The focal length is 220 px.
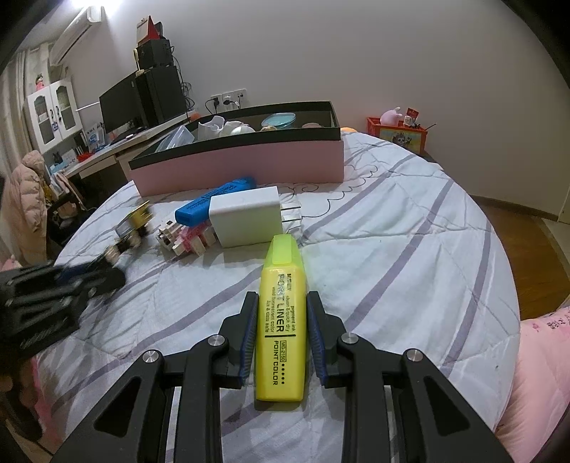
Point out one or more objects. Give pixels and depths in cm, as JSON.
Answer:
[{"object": "pink box", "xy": [249, 160], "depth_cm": 21.2}, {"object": "bed", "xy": [410, 249], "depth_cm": 13.1}, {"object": "yellow highlighter", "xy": [281, 321], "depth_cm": 9.7}]

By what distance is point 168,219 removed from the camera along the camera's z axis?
0.539ft

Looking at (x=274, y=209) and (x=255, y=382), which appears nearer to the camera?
(x=255, y=382)

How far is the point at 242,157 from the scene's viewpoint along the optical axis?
211mm

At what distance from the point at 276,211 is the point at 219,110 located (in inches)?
54.73

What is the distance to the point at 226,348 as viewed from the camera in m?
0.072

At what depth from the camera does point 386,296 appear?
0.109 metres

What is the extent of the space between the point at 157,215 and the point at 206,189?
0.064 metres

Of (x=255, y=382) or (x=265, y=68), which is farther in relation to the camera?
(x=265, y=68)

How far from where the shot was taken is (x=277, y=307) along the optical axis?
0.103m

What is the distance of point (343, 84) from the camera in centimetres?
97.1

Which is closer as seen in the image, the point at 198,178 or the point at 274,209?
the point at 274,209

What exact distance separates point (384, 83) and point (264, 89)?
0.713m

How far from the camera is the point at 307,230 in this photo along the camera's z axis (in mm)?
161

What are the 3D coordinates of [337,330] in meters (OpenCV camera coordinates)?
(0.023, 0.035, 0.081)

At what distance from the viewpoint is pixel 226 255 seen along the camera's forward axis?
0.156 metres

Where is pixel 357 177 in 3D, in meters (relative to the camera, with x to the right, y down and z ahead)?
(0.080, -0.069, 0.212)

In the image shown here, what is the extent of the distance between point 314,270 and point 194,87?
5.001 feet
